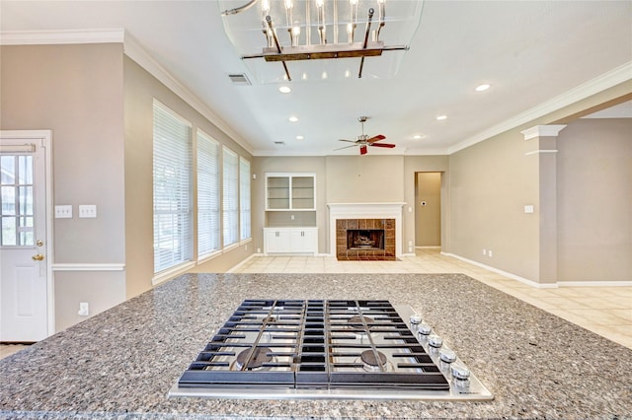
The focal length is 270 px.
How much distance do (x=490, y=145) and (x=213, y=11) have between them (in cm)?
526

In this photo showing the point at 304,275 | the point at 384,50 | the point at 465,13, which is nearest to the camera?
the point at 384,50

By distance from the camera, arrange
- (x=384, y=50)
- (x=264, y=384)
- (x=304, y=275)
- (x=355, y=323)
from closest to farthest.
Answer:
(x=264, y=384)
(x=355, y=323)
(x=384, y=50)
(x=304, y=275)

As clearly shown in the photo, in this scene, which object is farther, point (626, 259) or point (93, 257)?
point (626, 259)

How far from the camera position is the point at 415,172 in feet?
23.0

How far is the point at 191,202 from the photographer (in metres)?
3.62

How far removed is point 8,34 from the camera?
231 centimetres

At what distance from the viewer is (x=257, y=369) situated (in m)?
0.60

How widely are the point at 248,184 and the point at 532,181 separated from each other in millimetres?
5654

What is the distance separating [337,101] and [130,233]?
115 inches

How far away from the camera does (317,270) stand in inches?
210

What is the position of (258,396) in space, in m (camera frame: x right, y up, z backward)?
(-0.11, -0.35, -0.51)

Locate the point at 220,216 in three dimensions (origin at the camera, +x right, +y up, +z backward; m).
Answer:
(-1.67, -0.11, -4.70)

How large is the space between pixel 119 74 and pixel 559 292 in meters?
6.06

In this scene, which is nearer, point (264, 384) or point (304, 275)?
point (264, 384)

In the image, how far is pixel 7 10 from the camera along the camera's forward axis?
2.04m

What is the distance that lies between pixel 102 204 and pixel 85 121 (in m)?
0.75

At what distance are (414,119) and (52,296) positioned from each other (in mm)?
5121

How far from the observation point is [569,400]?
0.49 meters

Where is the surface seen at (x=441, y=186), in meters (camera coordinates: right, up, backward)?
(3.35, 0.62, -7.11)

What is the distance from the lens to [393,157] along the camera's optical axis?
6.84 m

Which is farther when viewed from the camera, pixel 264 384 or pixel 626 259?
pixel 626 259

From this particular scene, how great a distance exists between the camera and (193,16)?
6.87 ft
